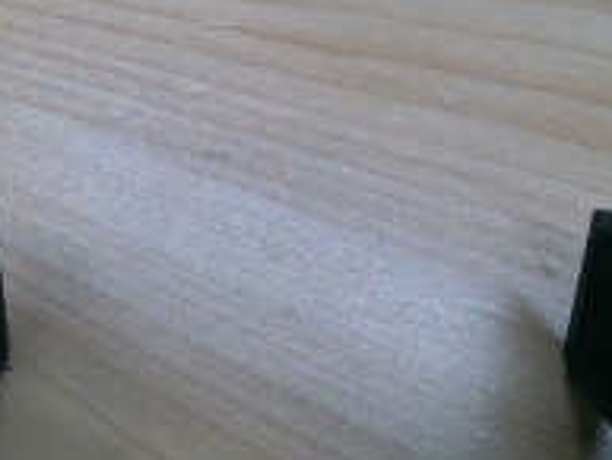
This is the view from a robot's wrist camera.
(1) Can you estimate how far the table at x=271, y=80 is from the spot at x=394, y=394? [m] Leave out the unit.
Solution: 0.058
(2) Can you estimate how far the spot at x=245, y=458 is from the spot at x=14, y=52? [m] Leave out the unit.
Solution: 0.082
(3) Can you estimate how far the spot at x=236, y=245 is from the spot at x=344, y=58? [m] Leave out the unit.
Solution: 0.042
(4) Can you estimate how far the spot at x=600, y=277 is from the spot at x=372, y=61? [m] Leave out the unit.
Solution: 0.058
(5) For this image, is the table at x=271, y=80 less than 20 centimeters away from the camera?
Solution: Yes.
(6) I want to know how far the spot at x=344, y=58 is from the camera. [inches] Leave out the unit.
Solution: 5.0
